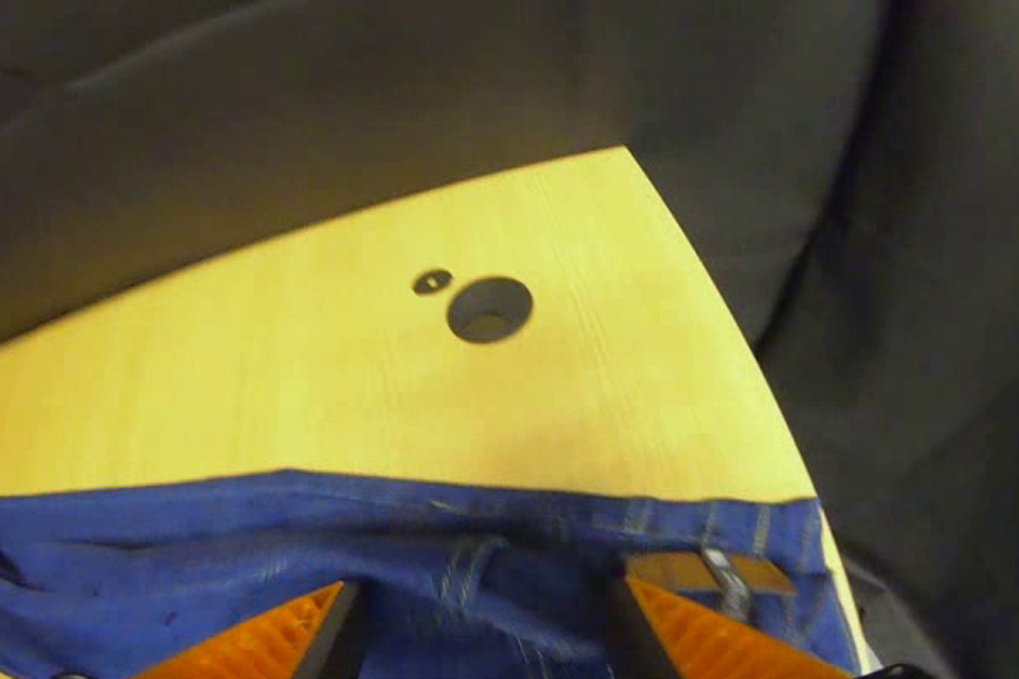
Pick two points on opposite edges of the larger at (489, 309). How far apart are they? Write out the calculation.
Real span: about 5.2 cm
Edge pixels: (447, 309), (532, 309)
Span in pixels = 532 - 447 = 85 px
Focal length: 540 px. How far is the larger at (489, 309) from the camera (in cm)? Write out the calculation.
Depth = focal length * real span / span in pixels = 540 * 5.2 / 85 = 33.0 cm
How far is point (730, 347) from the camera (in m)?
0.271
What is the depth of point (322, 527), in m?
0.258
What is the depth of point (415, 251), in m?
0.376
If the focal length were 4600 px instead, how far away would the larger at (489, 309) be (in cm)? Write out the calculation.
Depth = focal length * real span / span in pixels = 4600 * 5.2 / 85 = 281.4 cm
